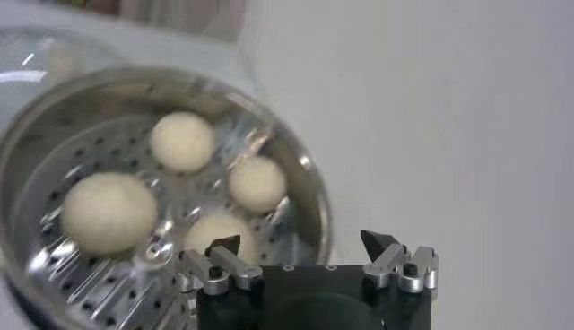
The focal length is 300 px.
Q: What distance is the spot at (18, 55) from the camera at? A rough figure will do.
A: Roughly 51 centimeters.
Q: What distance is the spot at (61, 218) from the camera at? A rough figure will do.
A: Roughly 26 centimeters.
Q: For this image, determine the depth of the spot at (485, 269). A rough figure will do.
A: Roughly 42 centimeters.
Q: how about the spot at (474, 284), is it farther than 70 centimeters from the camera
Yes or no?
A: No.
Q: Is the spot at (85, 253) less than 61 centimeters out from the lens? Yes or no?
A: Yes.
